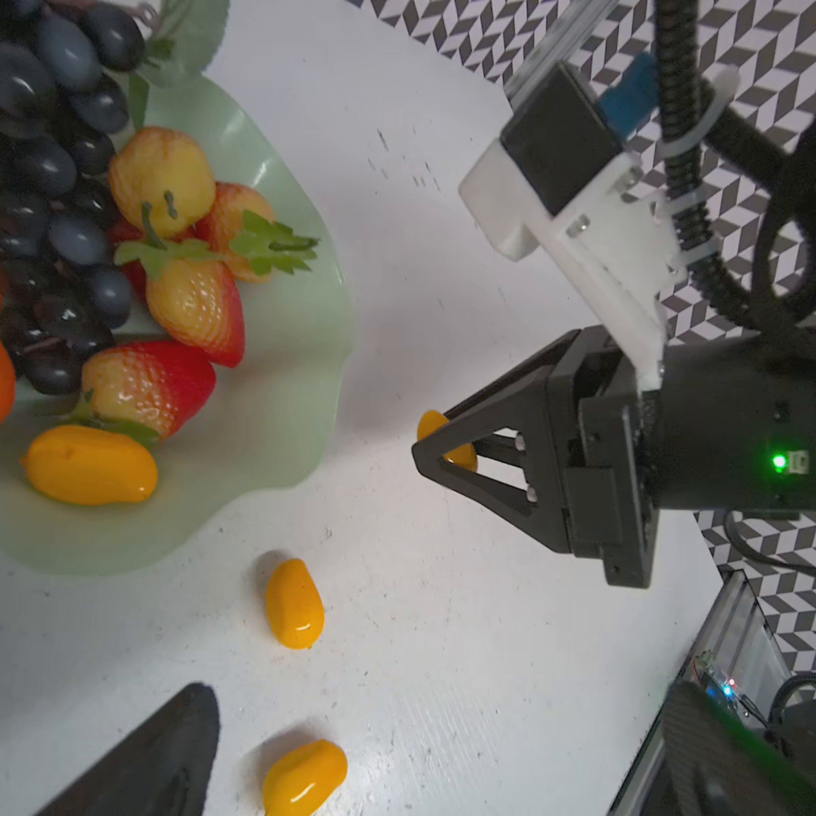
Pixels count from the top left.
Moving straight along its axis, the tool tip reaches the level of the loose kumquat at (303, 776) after 2 inches.
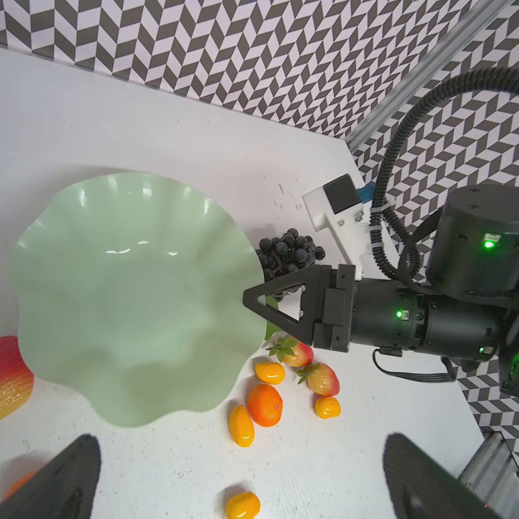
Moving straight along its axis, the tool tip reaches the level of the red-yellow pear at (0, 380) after 4 inches.
